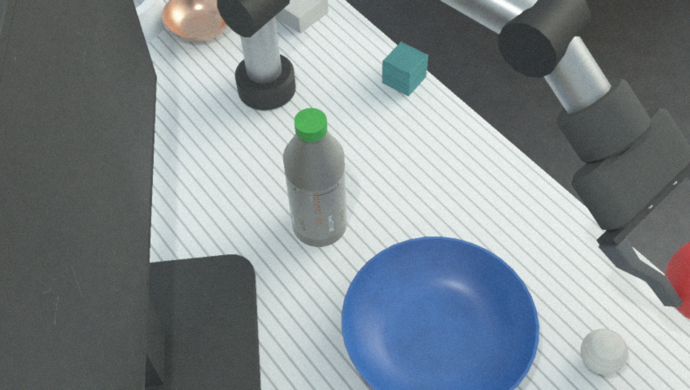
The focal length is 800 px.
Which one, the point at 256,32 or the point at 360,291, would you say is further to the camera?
the point at 256,32

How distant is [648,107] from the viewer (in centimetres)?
191.9

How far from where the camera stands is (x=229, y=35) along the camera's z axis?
3.388ft

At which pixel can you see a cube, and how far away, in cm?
(404, 68), 93.8 cm

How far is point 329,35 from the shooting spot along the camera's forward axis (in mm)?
1029

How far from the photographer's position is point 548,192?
880 millimetres

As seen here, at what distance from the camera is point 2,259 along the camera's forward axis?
1.213 ft

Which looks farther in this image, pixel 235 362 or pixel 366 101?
pixel 366 101

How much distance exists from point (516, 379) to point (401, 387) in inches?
4.13

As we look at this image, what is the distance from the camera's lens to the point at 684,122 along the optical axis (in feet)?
6.204

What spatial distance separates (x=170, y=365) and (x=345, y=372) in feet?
0.550

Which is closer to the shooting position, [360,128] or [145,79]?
[145,79]

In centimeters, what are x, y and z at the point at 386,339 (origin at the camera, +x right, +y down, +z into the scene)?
(4.0, 14.1, 77.8)

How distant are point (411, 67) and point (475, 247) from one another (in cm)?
25.3

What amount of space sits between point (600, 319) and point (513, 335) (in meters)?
0.097

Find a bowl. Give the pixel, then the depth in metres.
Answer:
(439, 318), 0.790 metres

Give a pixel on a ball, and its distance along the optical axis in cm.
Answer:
(604,351), 72.8 cm

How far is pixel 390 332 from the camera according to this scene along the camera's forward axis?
0.782 m

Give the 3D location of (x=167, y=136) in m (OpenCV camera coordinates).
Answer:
(-0.210, -0.070, 0.938)

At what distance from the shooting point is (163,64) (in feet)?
3.297
